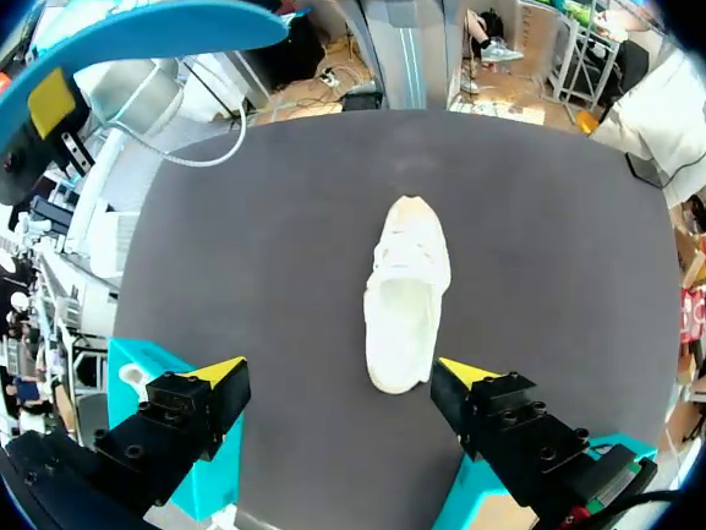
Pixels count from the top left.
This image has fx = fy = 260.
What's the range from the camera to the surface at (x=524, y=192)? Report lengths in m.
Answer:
0.390m
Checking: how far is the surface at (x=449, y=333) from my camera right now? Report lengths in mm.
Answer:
369mm
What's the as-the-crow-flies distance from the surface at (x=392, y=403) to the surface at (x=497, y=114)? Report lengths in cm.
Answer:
168.4cm
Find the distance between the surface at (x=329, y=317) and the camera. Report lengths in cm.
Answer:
42.4cm
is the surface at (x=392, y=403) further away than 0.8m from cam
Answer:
no
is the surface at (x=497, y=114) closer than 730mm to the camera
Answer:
no
